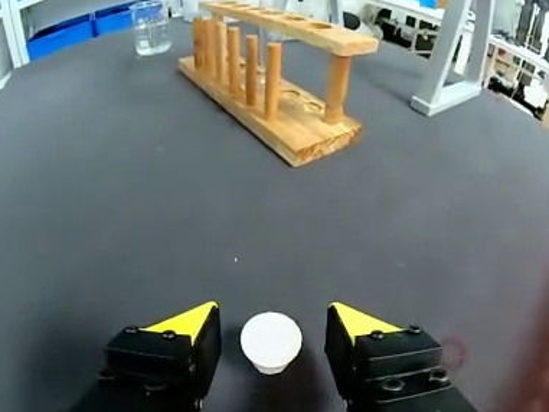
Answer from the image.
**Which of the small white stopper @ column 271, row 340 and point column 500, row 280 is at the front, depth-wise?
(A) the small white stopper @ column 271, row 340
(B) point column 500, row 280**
A

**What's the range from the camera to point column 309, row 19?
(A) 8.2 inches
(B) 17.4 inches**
A

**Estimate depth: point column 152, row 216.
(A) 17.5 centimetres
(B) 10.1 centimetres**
A

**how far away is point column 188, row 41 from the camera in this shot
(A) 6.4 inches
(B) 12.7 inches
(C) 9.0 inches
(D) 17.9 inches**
D

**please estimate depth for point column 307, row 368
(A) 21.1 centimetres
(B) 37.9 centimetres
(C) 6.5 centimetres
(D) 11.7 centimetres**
D

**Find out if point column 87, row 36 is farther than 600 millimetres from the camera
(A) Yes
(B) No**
A

